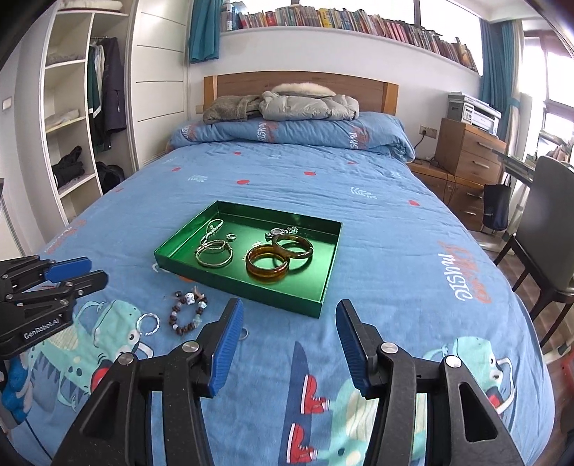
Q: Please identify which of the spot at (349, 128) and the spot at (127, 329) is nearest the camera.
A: The spot at (127, 329).
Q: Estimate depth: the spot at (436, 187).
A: ~4.5 feet.
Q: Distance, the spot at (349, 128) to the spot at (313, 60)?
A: ~2.5 feet.
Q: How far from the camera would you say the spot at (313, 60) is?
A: ~4.5 feet.
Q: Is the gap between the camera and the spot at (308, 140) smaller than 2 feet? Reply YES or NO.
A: NO.
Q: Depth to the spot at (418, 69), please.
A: ~4.1 feet.
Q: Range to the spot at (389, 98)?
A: ~4.6 feet.
